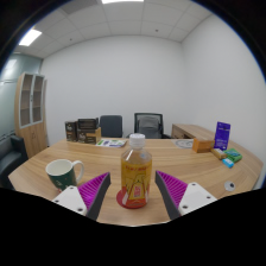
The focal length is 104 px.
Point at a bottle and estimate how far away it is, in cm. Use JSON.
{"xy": [135, 170], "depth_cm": 16.7}
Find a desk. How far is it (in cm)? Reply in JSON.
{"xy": [190, 160], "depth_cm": 44.4}
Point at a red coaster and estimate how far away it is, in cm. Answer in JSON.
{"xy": [119, 198], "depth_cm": 22.9}
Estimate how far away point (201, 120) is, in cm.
138.0
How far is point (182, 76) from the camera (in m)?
1.650
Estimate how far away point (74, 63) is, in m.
1.501
